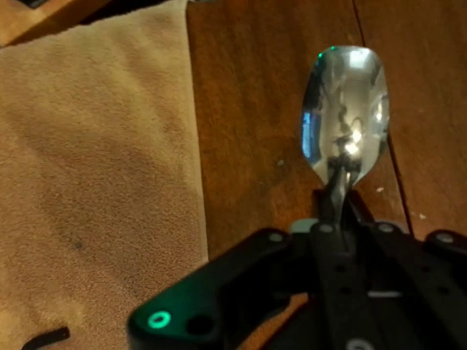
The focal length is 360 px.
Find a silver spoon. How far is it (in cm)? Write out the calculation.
Pixel: (345, 117)
Opposite edges: (345, 46), (345, 197)
Apparent span = 197 - 46 = 151 px
Physical span ≈ 6.6 cm
Depth = focal length * physical span / apparent span = 360 * 6.6 / 151 = 15.7 cm
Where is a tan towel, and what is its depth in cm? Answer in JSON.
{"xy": [81, 221], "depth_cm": 32.8}
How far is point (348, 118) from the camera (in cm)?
15.2
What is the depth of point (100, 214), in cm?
32.6
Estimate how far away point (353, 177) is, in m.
0.16
